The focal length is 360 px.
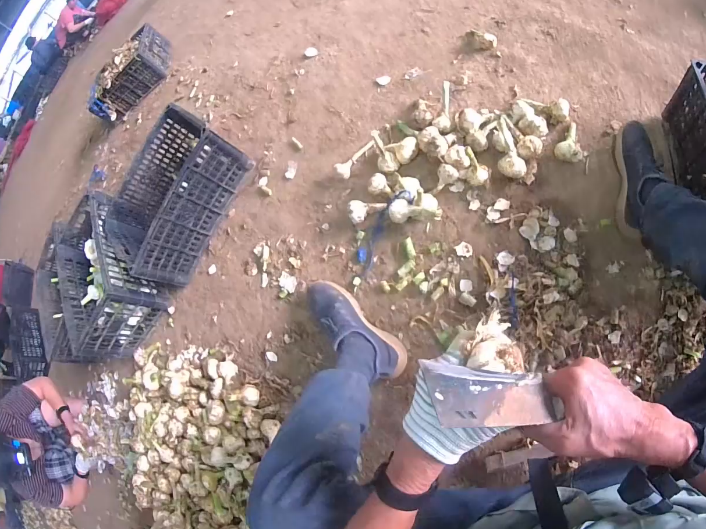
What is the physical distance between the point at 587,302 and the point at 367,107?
0.741 metres

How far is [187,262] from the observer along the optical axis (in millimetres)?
1005

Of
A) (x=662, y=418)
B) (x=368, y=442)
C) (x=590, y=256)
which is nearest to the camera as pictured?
(x=662, y=418)

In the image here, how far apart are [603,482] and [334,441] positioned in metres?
0.374

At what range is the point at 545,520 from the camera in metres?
0.289

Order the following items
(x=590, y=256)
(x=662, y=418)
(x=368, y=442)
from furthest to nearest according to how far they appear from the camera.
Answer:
(x=590, y=256)
(x=368, y=442)
(x=662, y=418)

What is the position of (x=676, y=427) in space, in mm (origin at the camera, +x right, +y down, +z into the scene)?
(264, 143, 183)

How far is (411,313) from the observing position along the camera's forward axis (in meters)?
0.753

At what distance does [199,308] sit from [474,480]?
869 mm

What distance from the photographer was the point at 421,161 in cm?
81.3

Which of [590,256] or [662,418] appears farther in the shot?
[590,256]

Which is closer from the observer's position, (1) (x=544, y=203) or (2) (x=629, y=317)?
(2) (x=629, y=317)

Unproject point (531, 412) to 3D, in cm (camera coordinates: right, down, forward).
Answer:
(13.2, 11.6, 23.2)

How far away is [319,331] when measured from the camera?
0.846 meters

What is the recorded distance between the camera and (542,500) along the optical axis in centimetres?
31.8

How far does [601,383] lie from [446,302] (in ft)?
1.623

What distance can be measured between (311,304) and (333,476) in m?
0.484

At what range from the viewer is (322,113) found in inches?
37.87

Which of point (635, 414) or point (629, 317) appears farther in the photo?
point (629, 317)

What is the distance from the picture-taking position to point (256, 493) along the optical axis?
0.356m

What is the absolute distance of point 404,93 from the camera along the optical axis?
2.896ft

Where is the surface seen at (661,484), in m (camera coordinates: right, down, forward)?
(0.253, 0.198, 0.176)

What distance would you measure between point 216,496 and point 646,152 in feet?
4.206
